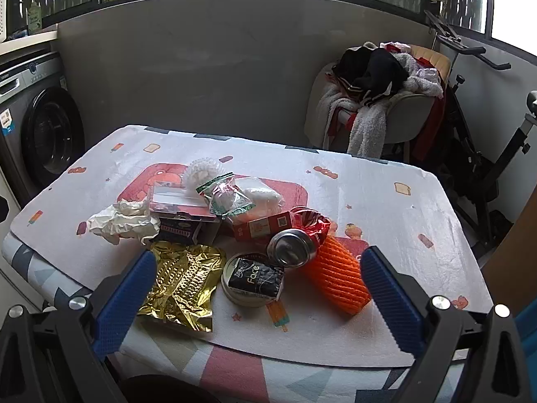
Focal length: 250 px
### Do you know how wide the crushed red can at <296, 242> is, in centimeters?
5.2 cm

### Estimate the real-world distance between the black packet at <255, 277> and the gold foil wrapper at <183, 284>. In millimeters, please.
94 mm

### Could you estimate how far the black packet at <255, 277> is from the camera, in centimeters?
30.0 cm

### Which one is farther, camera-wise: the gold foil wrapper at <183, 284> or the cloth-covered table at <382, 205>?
the cloth-covered table

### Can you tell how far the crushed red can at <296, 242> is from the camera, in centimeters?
31.1 cm

